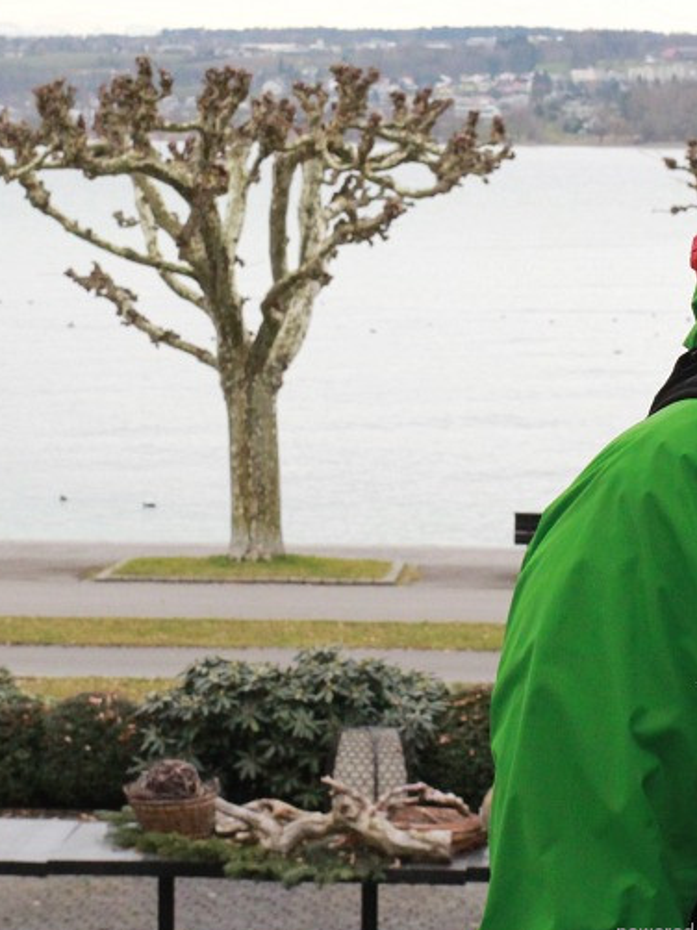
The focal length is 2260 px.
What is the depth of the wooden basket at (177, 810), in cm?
930.5
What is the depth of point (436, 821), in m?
9.13
